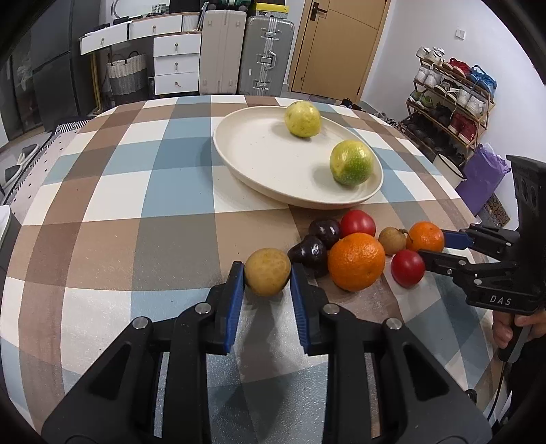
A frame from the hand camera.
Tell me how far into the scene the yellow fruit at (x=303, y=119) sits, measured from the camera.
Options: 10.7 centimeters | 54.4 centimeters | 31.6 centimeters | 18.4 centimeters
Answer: 31.6 centimeters
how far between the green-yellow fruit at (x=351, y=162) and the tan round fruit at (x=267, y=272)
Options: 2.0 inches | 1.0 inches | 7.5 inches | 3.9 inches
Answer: 7.5 inches
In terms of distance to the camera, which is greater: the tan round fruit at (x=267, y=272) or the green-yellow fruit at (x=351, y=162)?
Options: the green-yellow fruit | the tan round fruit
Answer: the green-yellow fruit
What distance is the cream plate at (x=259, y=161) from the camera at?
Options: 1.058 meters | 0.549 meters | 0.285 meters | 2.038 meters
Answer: 0.285 meters
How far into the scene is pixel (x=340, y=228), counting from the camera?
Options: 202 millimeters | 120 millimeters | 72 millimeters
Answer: 202 millimeters
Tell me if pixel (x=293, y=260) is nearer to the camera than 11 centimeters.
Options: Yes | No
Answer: No
